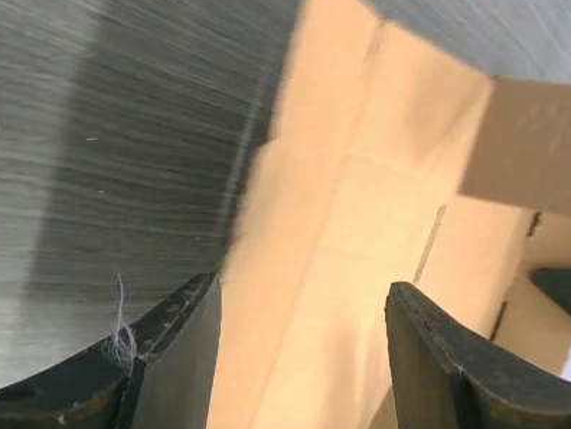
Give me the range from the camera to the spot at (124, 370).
Approximately 0.085 metres
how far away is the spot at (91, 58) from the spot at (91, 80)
Approximately 0.008 metres
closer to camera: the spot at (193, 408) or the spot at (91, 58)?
The spot at (193, 408)
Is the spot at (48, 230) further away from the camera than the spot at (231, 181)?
No
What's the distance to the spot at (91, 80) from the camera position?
Approximately 0.215 metres
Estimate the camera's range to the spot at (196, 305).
Approximately 0.119 metres
